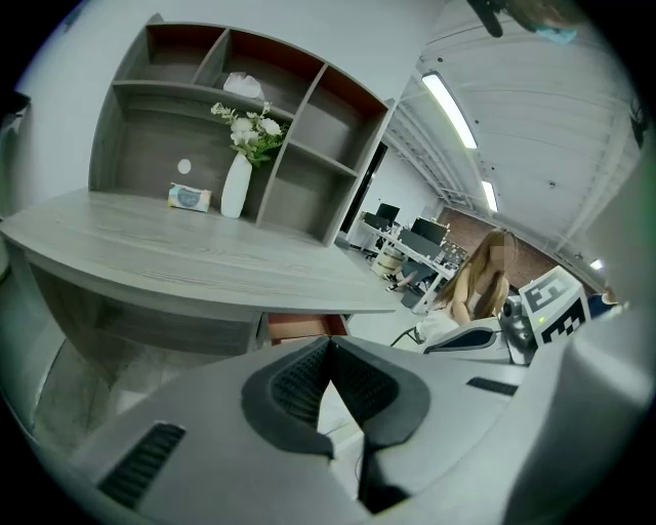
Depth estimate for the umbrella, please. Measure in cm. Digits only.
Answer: Can't see any umbrella.
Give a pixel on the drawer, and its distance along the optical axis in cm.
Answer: (x=302, y=329), 34.5 cm
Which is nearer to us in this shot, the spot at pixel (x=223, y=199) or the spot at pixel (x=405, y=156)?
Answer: spot at pixel (x=223, y=199)
